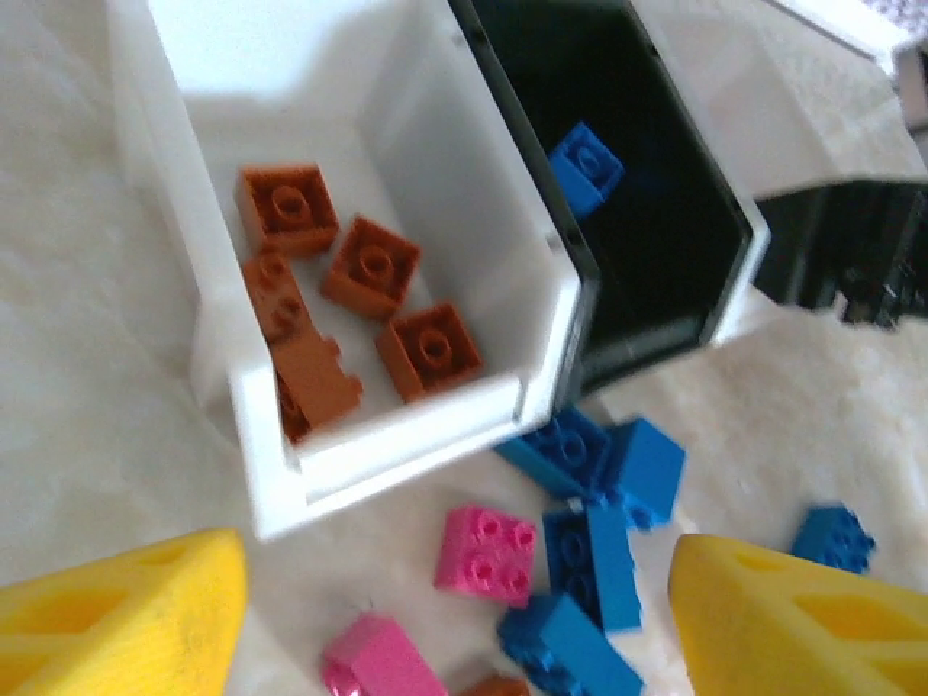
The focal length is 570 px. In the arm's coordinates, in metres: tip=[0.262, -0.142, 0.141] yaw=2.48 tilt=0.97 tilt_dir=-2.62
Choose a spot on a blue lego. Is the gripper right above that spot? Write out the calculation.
Blue lego: at (833, 540)
Spot straight below the gripper: (278, 582)
Offset right in the picture ≈ 0.292 m
Offset up in the picture ≈ 0.027 m
Picture right, in the arm's axes = (cos(yaw), sin(yaw)) = (cos(2.48), sin(2.48)) = (-0.789, 0.614)
Picture up, in the arm's axes = (-sin(yaw), cos(yaw)) = (-0.614, -0.789)
Move = offset right * picture right + offset up * picture up = 0.292 * (-0.789, 0.614) + 0.027 * (-0.614, -0.789) = (-0.247, 0.158) m
Target = tip + move = (0.262, -0.142) + (-0.247, 0.158) = (0.015, 0.016) m
Length of the move = sqrt((-0.247)^2 + 0.158^2) = 0.293 m
Lined up (within 0.02 m)? 0.293 >= 0.02, so no
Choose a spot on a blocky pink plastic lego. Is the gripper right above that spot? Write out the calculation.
Blocky pink plastic lego: at (487, 550)
Spot straight below the gripper: (278, 582)
Offset right in the picture ≈ 0.071 m
Offset up in the picture ≈ 0.012 m
Picture right, in the arm's axes = (cos(yaw), sin(yaw)) = (cos(2.48), sin(2.48)) = (-0.789, 0.614)
Picture up, in the arm's axes = (-sin(yaw), cos(yaw)) = (-0.614, -0.789)
Move = offset right * picture right + offset up * picture up = 0.071 * (-0.789, 0.614) + 0.012 * (-0.614, -0.789) = (-0.063, 0.034) m
Target = tip + move = (0.262, -0.142) + (-0.063, 0.034) = (0.199, -0.108) m
Length of the move = sqrt((-0.063)^2 + 0.034^2) = 0.072 m
Lined up (within 0.02 m)? 0.072 >= 0.02, so no
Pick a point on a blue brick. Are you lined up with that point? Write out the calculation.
Blue brick: at (590, 564)
Spot straight below the gripper: (278, 582)
Offset right in the picture ≈ 0.117 m
Offset up in the picture ≈ 0.009 m
Picture right, in the arm's axes = (cos(yaw), sin(yaw)) = (cos(2.48), sin(2.48)) = (-0.789, 0.614)
Picture up, in the arm's axes = (-sin(yaw), cos(yaw)) = (-0.614, -0.789)
Move = offset right * picture right + offset up * picture up = 0.117 * (-0.789, 0.614) + 0.009 * (-0.614, -0.789) = (-0.098, 0.065) m
Target = tip + move = (0.262, -0.142) + (-0.098, 0.065) = (0.164, -0.077) m
Length of the move = sqrt((-0.098)^2 + 0.065^2) = 0.118 m
Lined up (within 0.02 m)? 0.118 >= 0.02, so no
